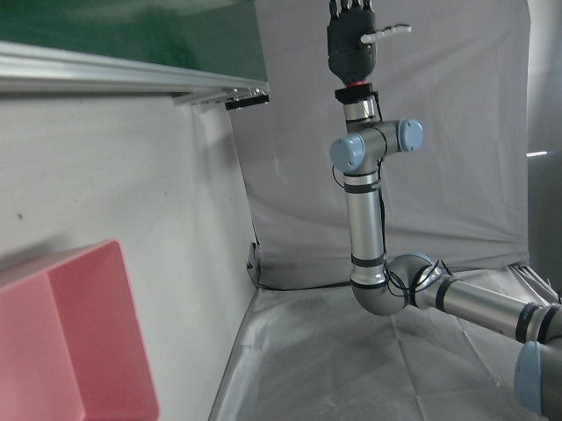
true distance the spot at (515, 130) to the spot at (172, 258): 110 centimeters
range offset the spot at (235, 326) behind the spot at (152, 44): 72 centimeters
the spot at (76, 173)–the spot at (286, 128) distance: 88 centimeters
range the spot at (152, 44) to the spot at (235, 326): 88 centimeters
